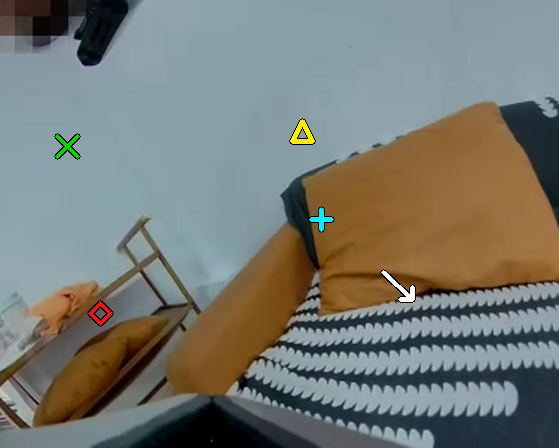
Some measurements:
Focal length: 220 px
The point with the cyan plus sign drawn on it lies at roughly fifty-nine centimetres from the camera.
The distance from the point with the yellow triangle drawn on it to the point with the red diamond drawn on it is one hundred centimetres.
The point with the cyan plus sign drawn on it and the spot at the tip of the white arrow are twenty-seven centimetres apart.
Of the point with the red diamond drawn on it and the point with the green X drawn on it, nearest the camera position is the point with the red diamond drawn on it.
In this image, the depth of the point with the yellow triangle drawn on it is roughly seventy-four centimetres.
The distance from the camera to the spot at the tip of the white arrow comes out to forty-three centimetres.
